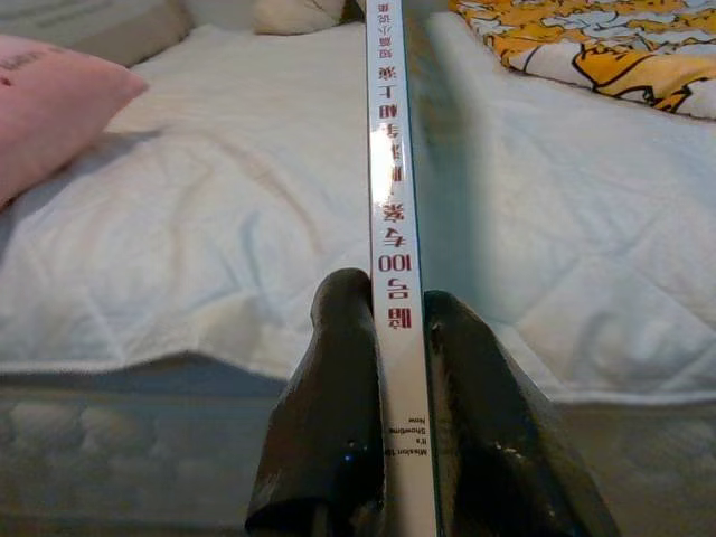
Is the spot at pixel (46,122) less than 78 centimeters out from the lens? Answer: yes
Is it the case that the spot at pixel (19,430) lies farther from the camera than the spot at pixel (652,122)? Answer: no
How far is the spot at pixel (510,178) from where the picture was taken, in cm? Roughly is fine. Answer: That's 46 centimeters.
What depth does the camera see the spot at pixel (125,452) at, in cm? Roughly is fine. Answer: Approximately 44 centimeters.
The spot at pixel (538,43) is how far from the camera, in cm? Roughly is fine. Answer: I'd say 83 centimeters.
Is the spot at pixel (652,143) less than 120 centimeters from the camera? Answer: yes
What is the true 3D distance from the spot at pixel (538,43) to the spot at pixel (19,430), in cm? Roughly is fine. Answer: Estimated: 95 centimeters.
